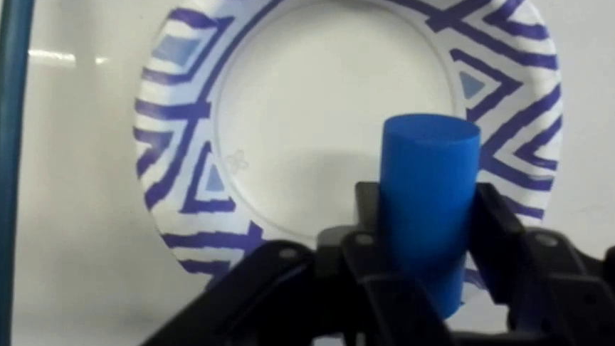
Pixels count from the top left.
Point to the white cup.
no white cup visible
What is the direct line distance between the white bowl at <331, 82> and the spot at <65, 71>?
10.0 cm
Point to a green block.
no green block in view
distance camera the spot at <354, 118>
21.2 cm
